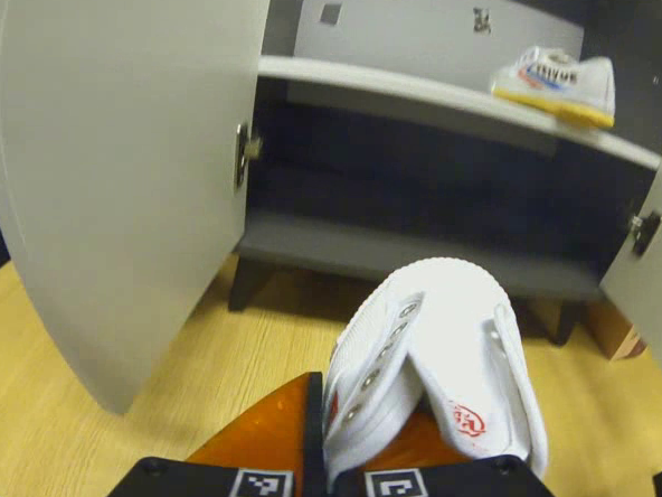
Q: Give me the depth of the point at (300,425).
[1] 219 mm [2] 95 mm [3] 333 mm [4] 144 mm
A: [2]
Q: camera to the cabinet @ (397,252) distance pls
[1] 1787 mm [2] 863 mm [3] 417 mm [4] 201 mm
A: [3]
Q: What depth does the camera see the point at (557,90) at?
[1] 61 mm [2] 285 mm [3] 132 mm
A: [2]
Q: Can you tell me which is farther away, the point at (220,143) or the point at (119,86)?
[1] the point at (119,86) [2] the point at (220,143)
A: [2]
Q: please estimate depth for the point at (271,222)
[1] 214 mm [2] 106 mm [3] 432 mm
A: [3]
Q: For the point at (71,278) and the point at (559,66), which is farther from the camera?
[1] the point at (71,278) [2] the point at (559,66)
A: [2]
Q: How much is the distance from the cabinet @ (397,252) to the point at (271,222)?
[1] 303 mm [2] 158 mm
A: [2]
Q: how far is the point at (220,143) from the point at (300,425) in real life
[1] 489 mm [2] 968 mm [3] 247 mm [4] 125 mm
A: [3]
